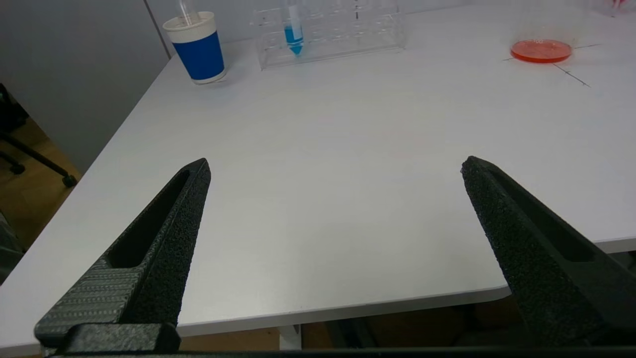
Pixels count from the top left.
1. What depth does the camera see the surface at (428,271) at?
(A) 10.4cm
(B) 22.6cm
(B)
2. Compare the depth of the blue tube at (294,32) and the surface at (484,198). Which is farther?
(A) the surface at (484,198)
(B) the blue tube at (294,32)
(B)
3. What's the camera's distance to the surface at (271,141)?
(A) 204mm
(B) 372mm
(B)
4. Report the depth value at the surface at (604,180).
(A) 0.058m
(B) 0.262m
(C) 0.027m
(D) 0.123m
(B)
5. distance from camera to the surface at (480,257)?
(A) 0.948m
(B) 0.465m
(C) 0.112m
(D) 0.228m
(D)
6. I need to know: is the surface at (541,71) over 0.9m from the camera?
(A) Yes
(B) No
(B)
